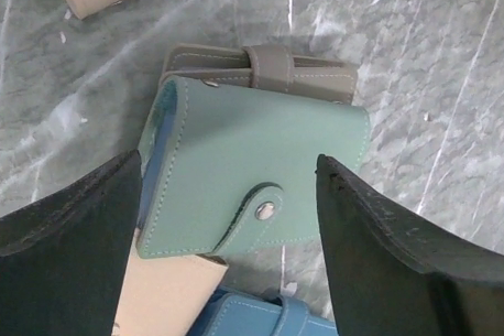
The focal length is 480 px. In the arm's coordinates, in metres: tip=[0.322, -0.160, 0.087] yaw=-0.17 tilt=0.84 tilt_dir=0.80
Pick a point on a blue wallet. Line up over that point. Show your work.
Blue wallet: at (252, 333)
Where the gripper would land: (181, 136)
Gap right in the image ≈ 0.050 m
Gap up in the image ≈ -0.122 m
Image right, in the arm's axes = (cos(yaw), sin(yaw)) = (cos(-0.17), sin(-0.17)) = (0.986, -0.169)
Image up, in the arm's axes = (-sin(yaw), cos(yaw)) = (0.169, 0.986)
Move = gap right * image right + gap up * image up = 0.050 * (0.986, -0.169) + (-0.122) * (0.169, 0.986) = (0.029, -0.129) m
Goal = tip + move = (0.322, -0.160) + (0.029, -0.129) = (0.351, -0.289) m
Length of the move = sqrt(0.029^2 + (-0.129)^2) = 0.132 m
Lined up already (within 0.02 m)? 0.132 >= 0.02, so no
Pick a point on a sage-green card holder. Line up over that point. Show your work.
Sage-green card holder: at (236, 140)
Where the gripper would land: (181, 136)
Gap right in the image ≈ 0.024 m
Gap up in the image ≈ -0.005 m
Image right, in the arm's axes = (cos(yaw), sin(yaw)) = (cos(-0.17), sin(-0.17)) = (0.986, -0.169)
Image up, in the arm's axes = (-sin(yaw), cos(yaw)) = (0.169, 0.986)
Move = gap right * image right + gap up * image up = 0.024 * (0.986, -0.169) + (-0.005) * (0.169, 0.986) = (0.023, -0.009) m
Goal = tip + move = (0.322, -0.160) + (0.023, -0.009) = (0.345, -0.169) m
Length of the move = sqrt(0.023^2 + (-0.009)^2) = 0.025 m
Lined up already (within 0.02 m)? 0.025 >= 0.02, so no
